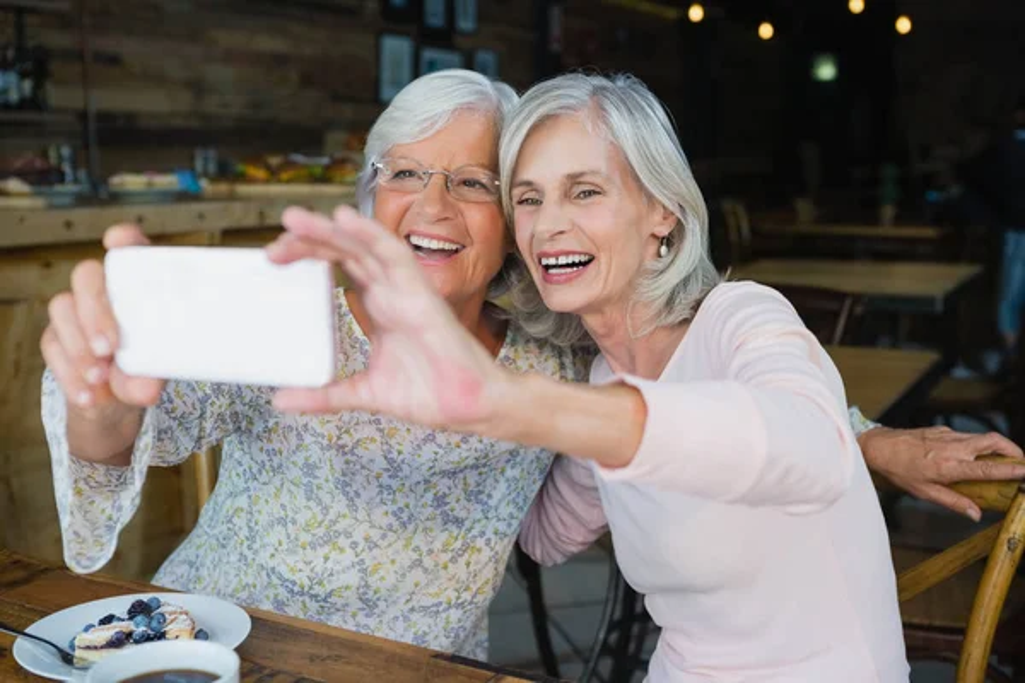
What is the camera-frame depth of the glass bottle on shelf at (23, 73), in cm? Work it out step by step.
Edges: (24, 47), (24, 106)
True span across the line of sight ≈ 22.8 cm
Span in the image = 106 - 47 = 59 px
Focal length ≈ 1150 px
Depth = focal length × true span / span in the image = 1150 × 22.8 / 59 = 444.4 cm
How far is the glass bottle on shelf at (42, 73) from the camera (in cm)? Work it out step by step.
Edges: (40, 45), (40, 110)
True span across the line of sight ≈ 25.1 cm
Span in the image = 110 - 45 = 65 px
Depth = focal length × true span / span in the image = 1150 × 25.1 / 65 = 444.1 cm
